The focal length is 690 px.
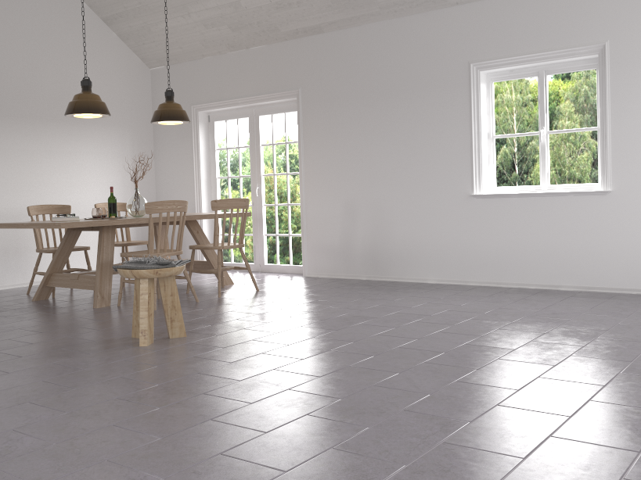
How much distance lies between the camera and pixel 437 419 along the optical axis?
2.75 metres

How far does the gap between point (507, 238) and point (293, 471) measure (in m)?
4.50

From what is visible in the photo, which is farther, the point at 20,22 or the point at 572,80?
the point at 20,22

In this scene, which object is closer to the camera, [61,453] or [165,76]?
[61,453]

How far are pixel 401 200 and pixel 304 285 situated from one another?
4.26ft

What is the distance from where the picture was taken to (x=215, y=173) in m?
8.75

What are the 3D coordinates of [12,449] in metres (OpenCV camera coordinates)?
(-1.13, 0.77, 2.57)

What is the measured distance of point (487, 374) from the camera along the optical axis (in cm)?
340

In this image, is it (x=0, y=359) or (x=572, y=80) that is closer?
(x=0, y=359)

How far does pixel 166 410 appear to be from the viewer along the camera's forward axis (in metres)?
2.99

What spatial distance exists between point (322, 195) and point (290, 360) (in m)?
3.90

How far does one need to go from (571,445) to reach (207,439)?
4.28 feet

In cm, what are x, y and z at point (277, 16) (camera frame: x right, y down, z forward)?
(-46, -240, 738)

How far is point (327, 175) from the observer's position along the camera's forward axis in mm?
7490

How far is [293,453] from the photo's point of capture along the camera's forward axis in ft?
8.02

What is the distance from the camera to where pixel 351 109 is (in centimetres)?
725

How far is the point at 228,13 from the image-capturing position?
759cm

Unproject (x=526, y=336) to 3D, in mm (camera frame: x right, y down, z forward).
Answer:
(1247, 585, 4222)

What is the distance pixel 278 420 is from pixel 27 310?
3.92 meters

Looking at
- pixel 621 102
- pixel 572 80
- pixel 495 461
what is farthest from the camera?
pixel 572 80

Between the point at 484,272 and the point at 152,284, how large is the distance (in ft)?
10.9

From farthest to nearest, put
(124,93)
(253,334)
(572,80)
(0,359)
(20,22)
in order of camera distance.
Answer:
1. (124,93)
2. (20,22)
3. (572,80)
4. (253,334)
5. (0,359)

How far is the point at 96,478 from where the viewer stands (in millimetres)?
2276
